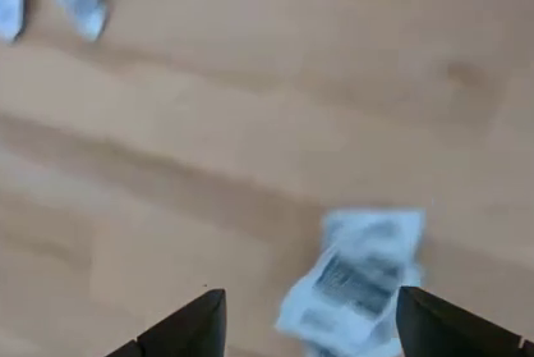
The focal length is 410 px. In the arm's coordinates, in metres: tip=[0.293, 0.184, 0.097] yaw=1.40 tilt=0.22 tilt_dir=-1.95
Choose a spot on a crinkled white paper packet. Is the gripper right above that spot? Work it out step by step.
Crinkled white paper packet: pixel (351, 293)
Where the gripper would land: (336, 210)
Offset right in the picture ≈ 0.009 m
Offset up in the picture ≈ -0.037 m
Picture right, in the arm's axes = (cos(yaw), sin(yaw)) = (cos(1.40), sin(1.40)) = (0.170, 0.985)
Picture up, in the arm's axes = (-sin(yaw), cos(yaw)) = (-0.985, 0.170)
Move = offset right * picture right + offset up * picture up = 0.009 * (0.170, 0.985) + (-0.037) * (-0.985, 0.170) = (0.038, 0.003) m
Goal = tip + move = (0.293, 0.184) + (0.038, 0.003) = (0.331, 0.187) m
Distance to move = sqrt(0.038^2 + 0.003^2) = 0.038 m
Lined up (within 0.02 m)? 0.038 >= 0.02, so no
